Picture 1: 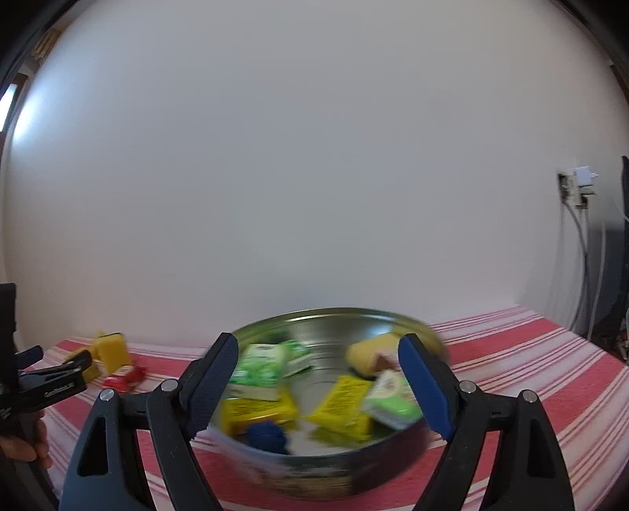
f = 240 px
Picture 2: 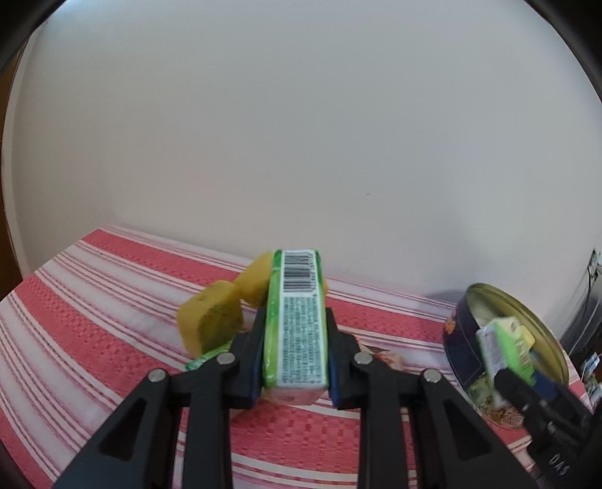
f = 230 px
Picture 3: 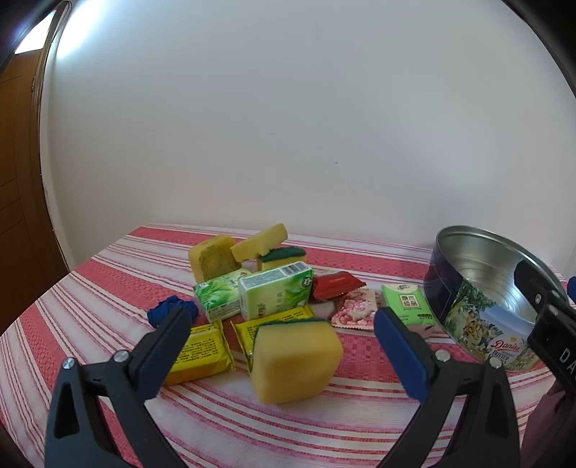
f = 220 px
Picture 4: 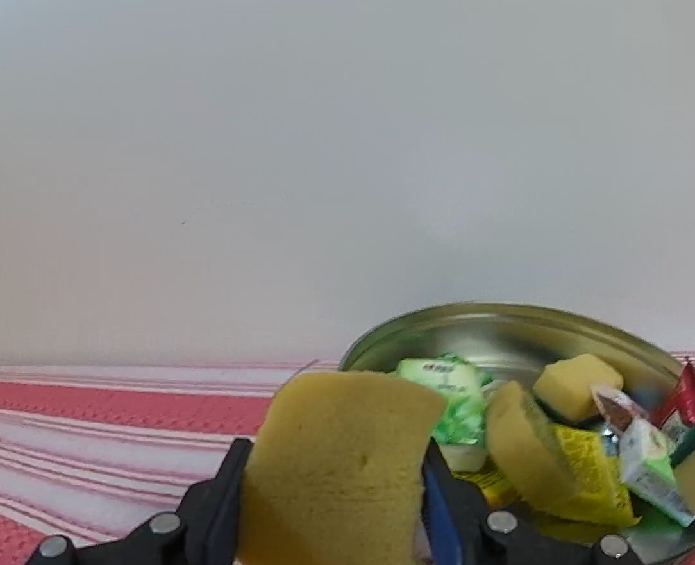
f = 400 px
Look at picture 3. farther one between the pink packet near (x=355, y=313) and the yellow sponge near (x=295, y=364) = pink packet
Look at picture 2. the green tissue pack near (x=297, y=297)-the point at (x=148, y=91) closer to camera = green tissue pack near (x=297, y=297)
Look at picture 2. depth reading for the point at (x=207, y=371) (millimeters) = 71
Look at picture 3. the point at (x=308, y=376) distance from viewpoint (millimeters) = 124
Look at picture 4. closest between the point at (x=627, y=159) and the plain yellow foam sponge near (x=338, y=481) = plain yellow foam sponge near (x=338, y=481)
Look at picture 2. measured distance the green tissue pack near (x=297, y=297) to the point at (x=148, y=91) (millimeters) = 422
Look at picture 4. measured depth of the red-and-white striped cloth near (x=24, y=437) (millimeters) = 230
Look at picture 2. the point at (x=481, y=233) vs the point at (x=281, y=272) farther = point at (x=481, y=233)
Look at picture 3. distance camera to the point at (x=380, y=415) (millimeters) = 125
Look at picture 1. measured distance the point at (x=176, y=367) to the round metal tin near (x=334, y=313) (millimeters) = 298
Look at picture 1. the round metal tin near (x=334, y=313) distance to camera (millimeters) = 363
